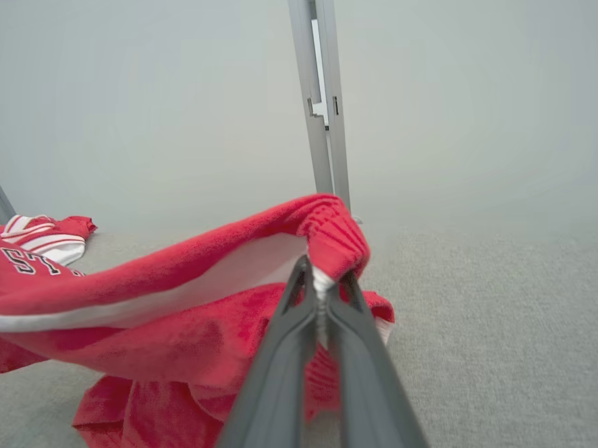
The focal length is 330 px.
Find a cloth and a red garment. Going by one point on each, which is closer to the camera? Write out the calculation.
Cloth: at (54, 237), depth ≈ 46.9 cm
Red garment: at (158, 320), depth ≈ 13.5 cm
Comparison: 13.5 < 46.9
Answer: red garment
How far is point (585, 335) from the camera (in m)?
0.241
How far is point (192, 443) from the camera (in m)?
0.203
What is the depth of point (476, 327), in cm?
26.0
